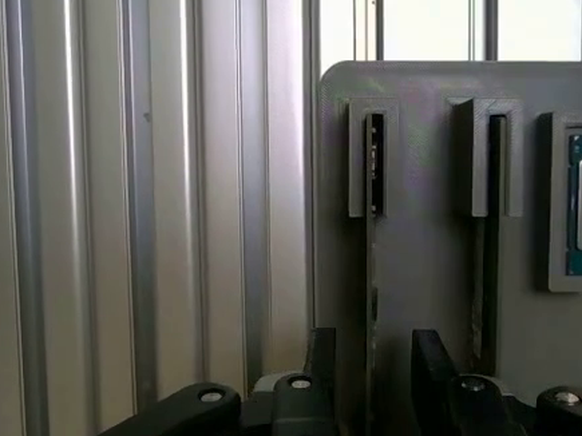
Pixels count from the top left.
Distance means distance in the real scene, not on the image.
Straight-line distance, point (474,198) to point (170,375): 12.3 centimetres.
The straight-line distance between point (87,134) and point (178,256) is 5.4 centimetres.
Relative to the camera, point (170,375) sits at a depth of 19.6 centimetres.
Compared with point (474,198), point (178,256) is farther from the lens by 4.0 centimetres.
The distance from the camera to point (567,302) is 17.5 centimetres.
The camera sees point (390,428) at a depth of 18.3 centimetres.
